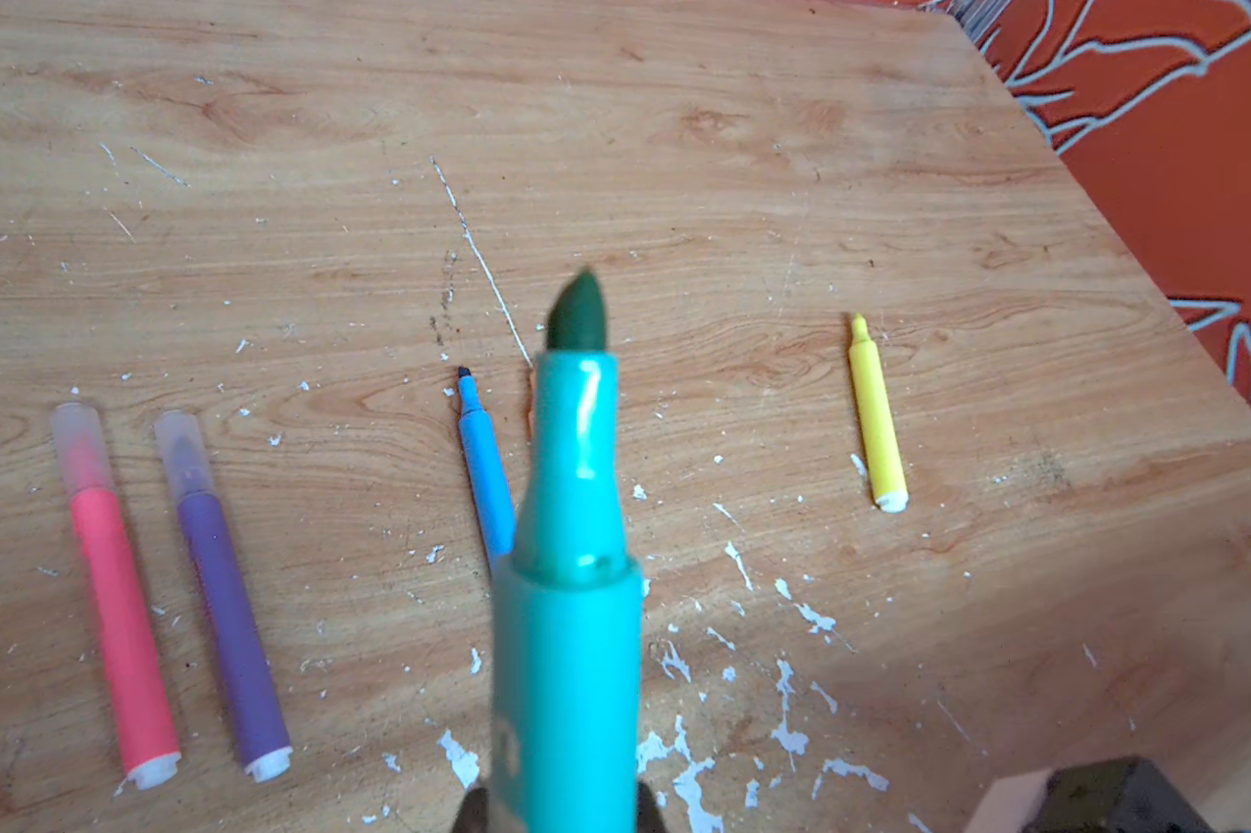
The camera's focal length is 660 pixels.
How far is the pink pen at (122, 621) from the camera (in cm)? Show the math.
Actual span ≈ 13.6 cm
Edge pixels: (77, 404), (157, 784)
Span in the image = √((157 − 77)² + (784 − 404)²) = 388 px
Distance from the camera = focal length × actual span / span in the image = 660 × 13.6 / 388 = 23.1 cm
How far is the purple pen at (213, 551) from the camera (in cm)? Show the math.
Actual span ≈ 13.6 cm
Edge pixels: (177, 411), (272, 777)
Span in the image = √((272 − 177)² + (777 − 411)²) = 378 px
Distance from the camera = focal length × actual span / span in the image = 660 × 13.6 / 378 = 23.7 cm
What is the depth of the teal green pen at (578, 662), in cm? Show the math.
Actual span ≈ 1.4 cm
Edge pixels: (494, 661), (640, 663)
Span in the image = √((640 − 494)² + (663 − 661)²) = 146 px
Distance from the camera = focal length × actual span / span in the image = 660 × 1.4 / 146 = 6.3 cm
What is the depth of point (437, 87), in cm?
40.4
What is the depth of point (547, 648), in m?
0.06
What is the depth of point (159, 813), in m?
0.21
